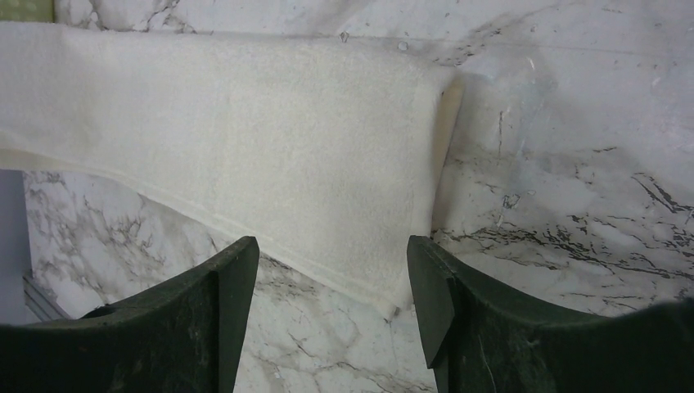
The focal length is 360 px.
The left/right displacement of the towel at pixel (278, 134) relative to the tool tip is 4.4 cm to the left.
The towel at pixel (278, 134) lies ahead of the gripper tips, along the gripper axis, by 12.1 cm.
